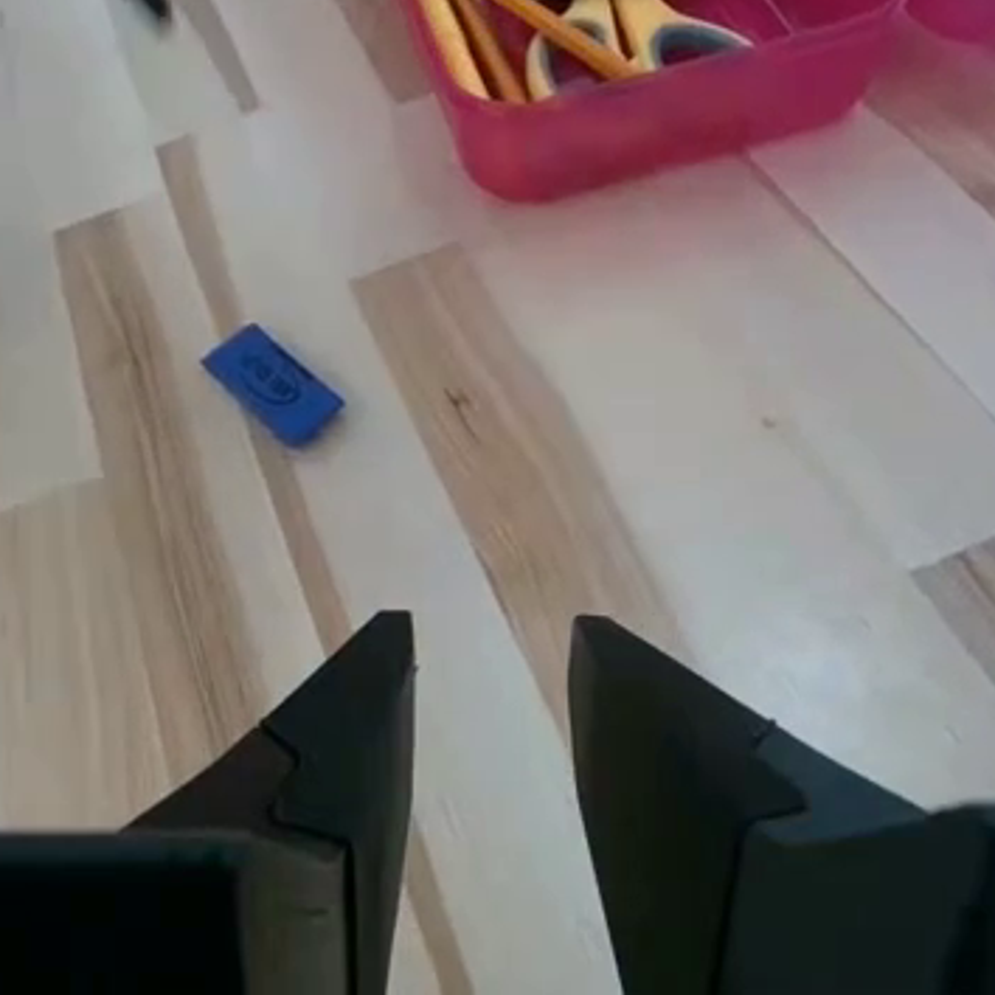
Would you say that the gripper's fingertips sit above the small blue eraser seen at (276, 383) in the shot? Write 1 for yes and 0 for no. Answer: 0
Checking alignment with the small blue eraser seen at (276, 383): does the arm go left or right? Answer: left
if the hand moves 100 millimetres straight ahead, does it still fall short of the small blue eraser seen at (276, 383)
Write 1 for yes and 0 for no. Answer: 1
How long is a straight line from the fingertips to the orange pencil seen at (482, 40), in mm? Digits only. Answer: 264
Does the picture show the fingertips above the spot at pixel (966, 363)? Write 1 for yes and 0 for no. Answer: 0
